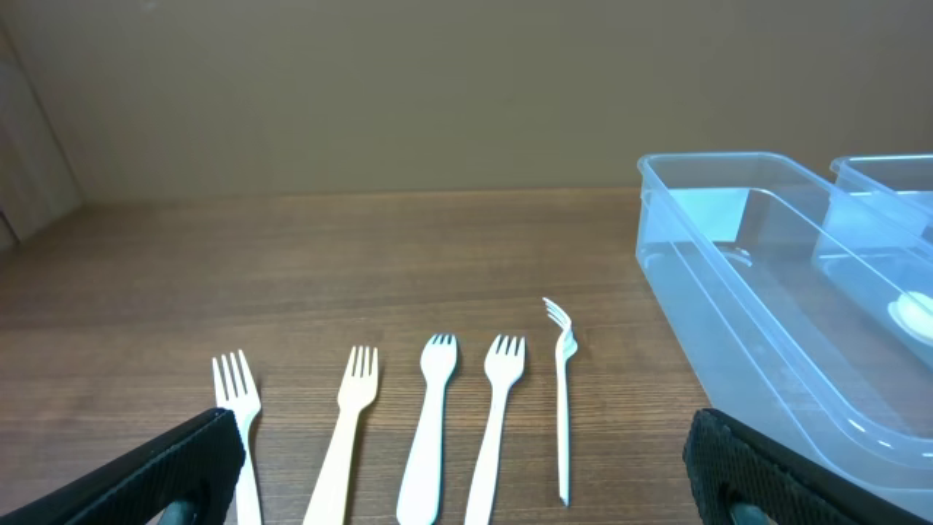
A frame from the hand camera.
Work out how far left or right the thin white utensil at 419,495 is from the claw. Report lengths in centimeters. Left 2.6 cm
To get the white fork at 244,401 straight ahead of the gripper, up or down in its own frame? Down
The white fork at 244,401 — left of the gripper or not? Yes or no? Yes
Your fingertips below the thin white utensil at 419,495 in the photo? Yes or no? No
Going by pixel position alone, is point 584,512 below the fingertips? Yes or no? Yes
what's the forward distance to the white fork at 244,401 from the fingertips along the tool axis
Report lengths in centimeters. 17.7 cm
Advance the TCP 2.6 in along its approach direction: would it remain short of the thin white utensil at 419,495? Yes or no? Yes
